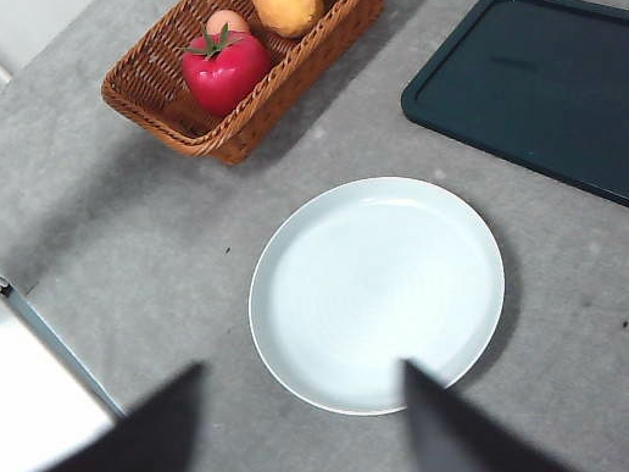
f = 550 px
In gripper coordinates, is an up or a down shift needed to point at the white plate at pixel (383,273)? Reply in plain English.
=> To aim directly at the white plate at pixel (383,273), the end effector must shift, in its own frame, down.
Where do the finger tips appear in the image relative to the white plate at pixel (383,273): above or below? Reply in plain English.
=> In the image, the finger tips are below the white plate at pixel (383,273).
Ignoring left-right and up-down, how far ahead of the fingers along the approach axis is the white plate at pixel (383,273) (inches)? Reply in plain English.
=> Approximately 10.6 inches.
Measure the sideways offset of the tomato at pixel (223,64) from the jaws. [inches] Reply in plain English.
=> For the tomato at pixel (223,64): 2.8 inches to the left.
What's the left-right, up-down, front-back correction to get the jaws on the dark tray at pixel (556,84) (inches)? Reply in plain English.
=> The dark tray is 8.0 inches to the right, 1.3 inches up and 13.7 inches forward.
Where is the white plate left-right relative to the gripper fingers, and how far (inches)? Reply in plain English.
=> Best guess: 2.4 inches to the right.
